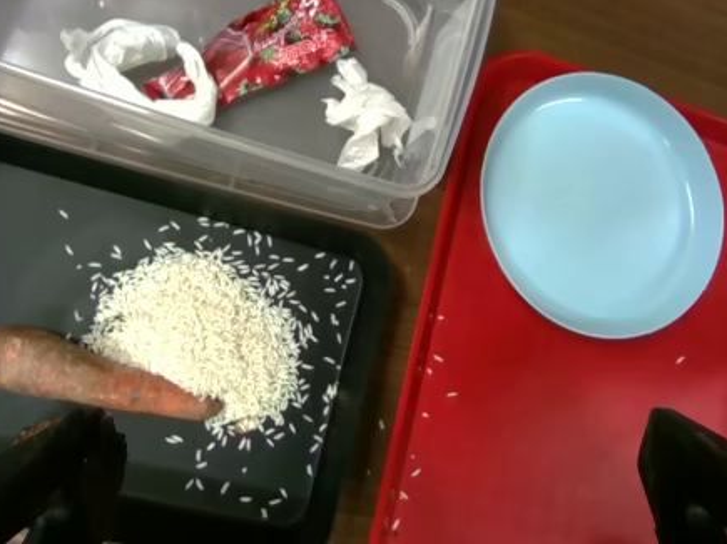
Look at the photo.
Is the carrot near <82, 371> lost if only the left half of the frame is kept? no
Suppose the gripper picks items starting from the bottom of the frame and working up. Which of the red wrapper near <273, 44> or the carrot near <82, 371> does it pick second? the red wrapper
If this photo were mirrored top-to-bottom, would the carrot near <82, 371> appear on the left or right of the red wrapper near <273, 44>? left
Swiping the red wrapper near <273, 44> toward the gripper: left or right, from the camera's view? right
